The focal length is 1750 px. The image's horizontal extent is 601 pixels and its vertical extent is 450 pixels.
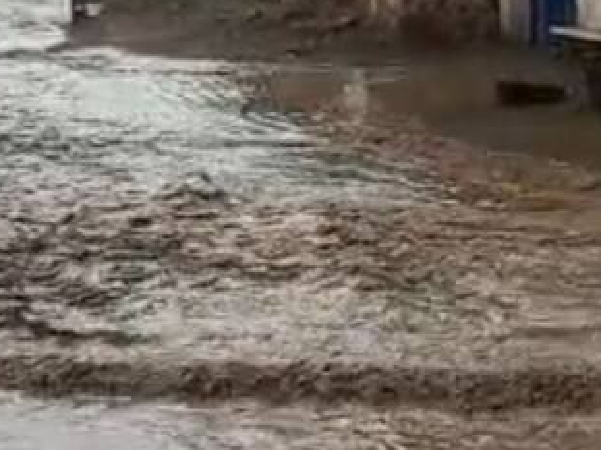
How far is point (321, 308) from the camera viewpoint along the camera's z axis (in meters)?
7.34

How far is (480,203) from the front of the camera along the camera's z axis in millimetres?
9747

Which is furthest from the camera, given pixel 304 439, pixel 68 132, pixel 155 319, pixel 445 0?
pixel 445 0

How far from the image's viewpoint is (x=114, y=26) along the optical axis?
30.7 metres

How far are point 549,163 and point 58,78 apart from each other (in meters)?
9.69

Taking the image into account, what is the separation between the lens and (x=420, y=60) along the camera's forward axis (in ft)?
64.5

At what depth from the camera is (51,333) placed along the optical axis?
23.2ft

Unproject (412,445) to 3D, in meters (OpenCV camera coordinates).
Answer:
(0.35, 0.70, 5.59)

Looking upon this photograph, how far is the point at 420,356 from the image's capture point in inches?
257

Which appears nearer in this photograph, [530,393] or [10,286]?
[530,393]

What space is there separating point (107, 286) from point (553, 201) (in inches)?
116

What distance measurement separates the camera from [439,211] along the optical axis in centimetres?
954

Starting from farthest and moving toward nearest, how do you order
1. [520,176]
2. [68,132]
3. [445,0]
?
[445,0]
[68,132]
[520,176]

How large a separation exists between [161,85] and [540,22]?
4977 mm

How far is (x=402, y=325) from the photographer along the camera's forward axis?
6997 millimetres

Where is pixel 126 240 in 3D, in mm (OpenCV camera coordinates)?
(-895, 79, 9003)

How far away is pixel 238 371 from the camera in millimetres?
6388

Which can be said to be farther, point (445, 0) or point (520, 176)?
point (445, 0)

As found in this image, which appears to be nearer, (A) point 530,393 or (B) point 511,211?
(A) point 530,393

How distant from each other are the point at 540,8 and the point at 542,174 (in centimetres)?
1026

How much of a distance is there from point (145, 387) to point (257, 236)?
273 cm

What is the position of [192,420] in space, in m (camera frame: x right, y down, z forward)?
(-0.36, 0.66, 5.92)

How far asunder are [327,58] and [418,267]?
506 inches
